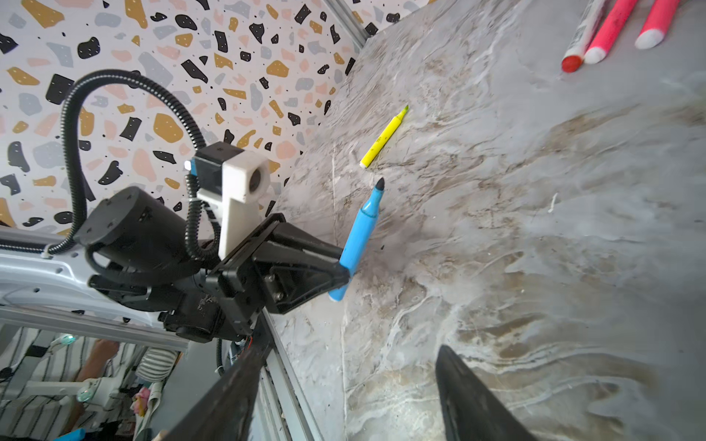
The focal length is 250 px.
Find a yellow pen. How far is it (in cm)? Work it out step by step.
Location: (383, 137)
Edges: (362, 166), (407, 106)
Span in pixels = sqrt((407 - 362)^2 + (166 - 106)^2) = 75 px
Real span ≈ 12.2 cm
Depth = focal length * real span / span in pixels = 250 * 12.2 / 75 = 40.7 cm
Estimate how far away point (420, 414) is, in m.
0.216
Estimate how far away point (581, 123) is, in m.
0.224
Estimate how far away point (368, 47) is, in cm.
71.3
